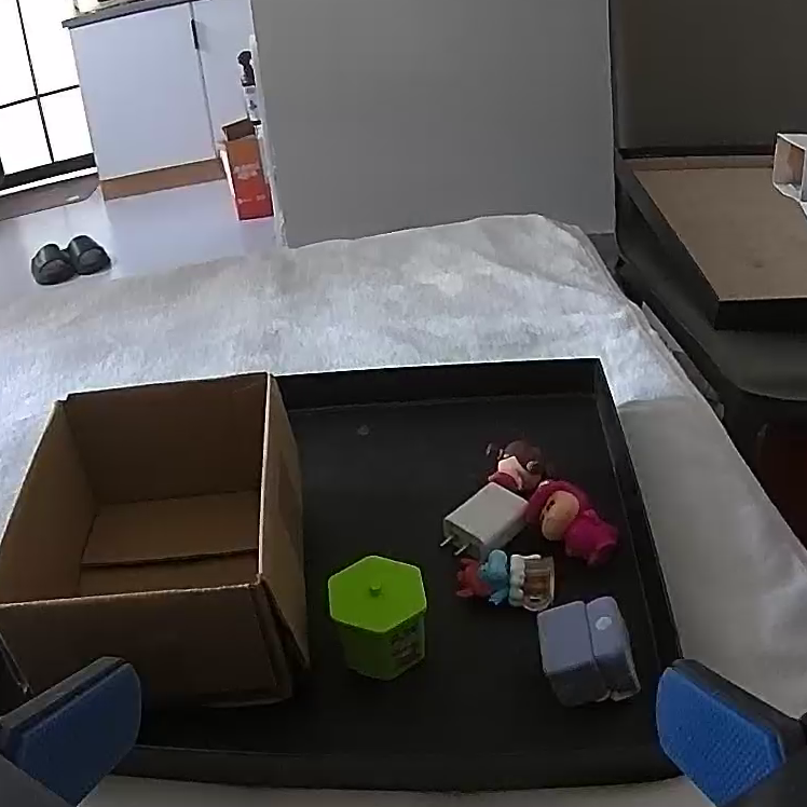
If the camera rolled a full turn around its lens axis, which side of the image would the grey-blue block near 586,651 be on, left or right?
right
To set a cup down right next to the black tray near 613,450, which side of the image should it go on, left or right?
right
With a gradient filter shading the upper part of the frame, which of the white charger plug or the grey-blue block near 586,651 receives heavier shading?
the white charger plug
